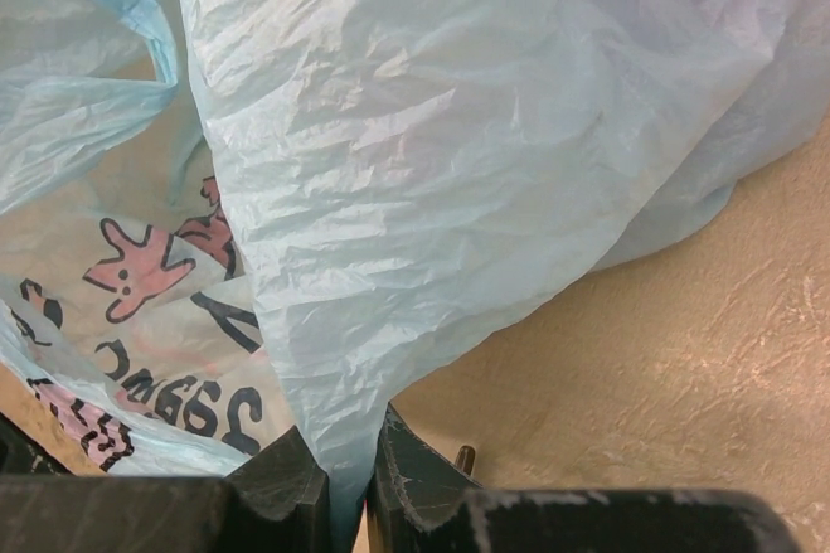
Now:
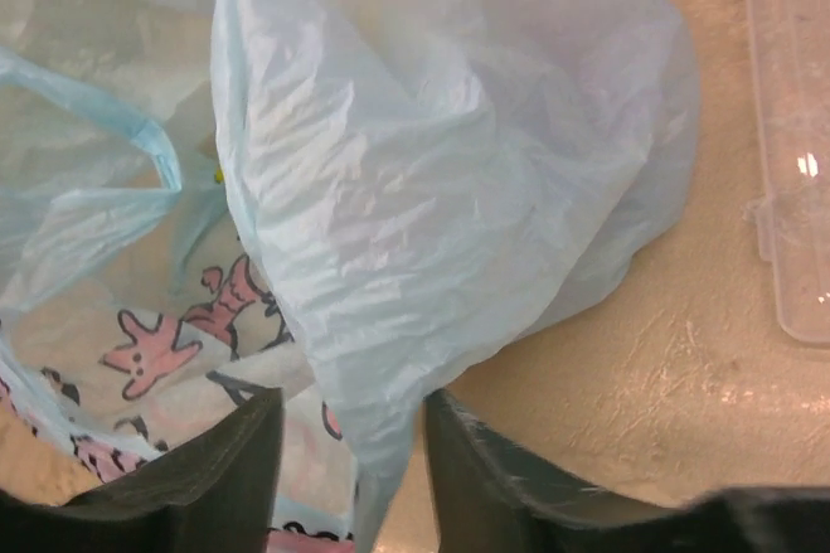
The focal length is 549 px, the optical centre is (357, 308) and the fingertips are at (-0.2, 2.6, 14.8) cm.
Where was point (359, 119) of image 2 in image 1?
out of view
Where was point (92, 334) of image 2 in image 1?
[75, 245]
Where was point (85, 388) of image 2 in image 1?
[67, 306]
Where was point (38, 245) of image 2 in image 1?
[9, 141]
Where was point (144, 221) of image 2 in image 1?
[132, 120]
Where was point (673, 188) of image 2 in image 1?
[809, 93]
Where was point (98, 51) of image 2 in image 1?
out of view
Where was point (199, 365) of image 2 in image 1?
[189, 287]
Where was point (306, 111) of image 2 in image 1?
out of view
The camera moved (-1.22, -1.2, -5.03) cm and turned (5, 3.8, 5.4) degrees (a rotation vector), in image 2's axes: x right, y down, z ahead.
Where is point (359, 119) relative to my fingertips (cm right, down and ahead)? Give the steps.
Match in image 1: out of view, so can't triangulate
Depth ≈ 13.7 cm
Right of the camera = (x − centre x) × depth / focal length = (359 − 357) × 13.7 / 549 = 0.0 cm
Down from the camera = (y − centre y) × depth / focal length = (119 − 308) × 13.7 / 549 = -4.7 cm
Offset = (right, down, depth) − fingertips = (0.0, -4.7, 13.7) − (-0.2, 2.6, 14.8) = (0.2, -7.3, -1.1) cm
Would closing now pinch that exact spot? no
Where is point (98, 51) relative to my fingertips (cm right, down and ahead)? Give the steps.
Match in image 1: out of view, so can't triangulate
Depth ≈ 28.0 cm
Right of the camera ≈ -13.4 cm
Down from the camera ≈ -13.3 cm
Offset = (right, down, depth) − fingertips = (-13.4, -13.3, 28.0) − (-0.2, 2.6, 14.8) = (-13.2, -15.9, 13.2) cm
Would closing now pinch that exact spot? no
